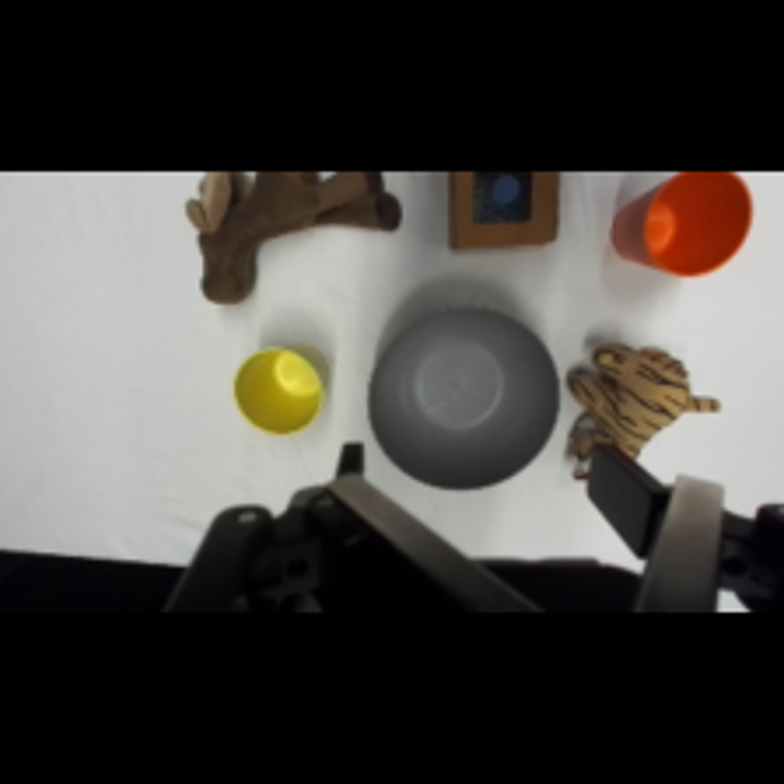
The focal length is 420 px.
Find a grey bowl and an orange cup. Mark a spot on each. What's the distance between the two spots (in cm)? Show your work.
Grey bowl: pixel (463, 397), depth ~ 44.9 cm
Orange cup: pixel (684, 222), depth ~ 38.7 cm
Difference in the image plane ~ 25.0 cm
Depth difference = 44.9 - 38.7 = 6.2 cm
Distance = sqrt(difference in the image plane**2 + depth difference**2) = sqrt(25.0**2 + 6.2**2) = 25.8 cm
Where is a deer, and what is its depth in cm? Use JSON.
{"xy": [281, 218], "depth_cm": 36.0}
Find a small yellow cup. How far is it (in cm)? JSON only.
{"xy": [278, 390], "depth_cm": 44.4}
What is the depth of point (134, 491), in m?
0.499
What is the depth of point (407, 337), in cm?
40.5
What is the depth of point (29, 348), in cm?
45.4
